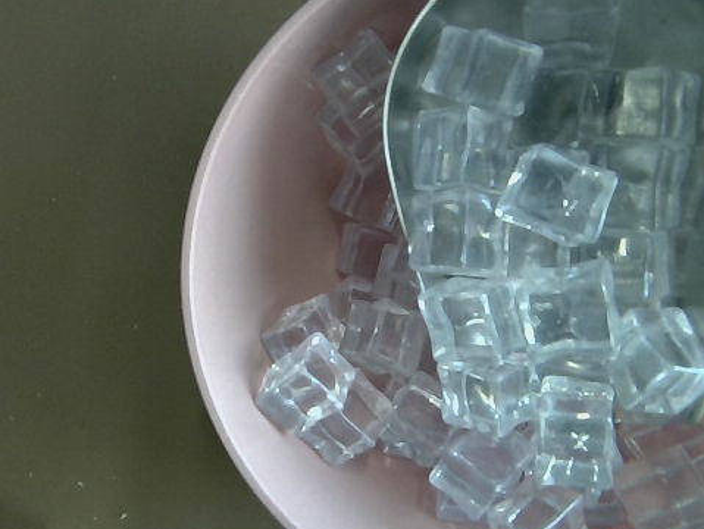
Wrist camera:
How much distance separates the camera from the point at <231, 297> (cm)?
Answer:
22.3 cm
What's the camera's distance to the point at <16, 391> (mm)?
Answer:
299 mm
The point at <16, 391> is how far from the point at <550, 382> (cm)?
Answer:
23.2 cm
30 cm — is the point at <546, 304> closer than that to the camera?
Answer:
yes
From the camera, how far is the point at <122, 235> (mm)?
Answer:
295 mm
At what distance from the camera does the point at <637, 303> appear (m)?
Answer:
0.200 m
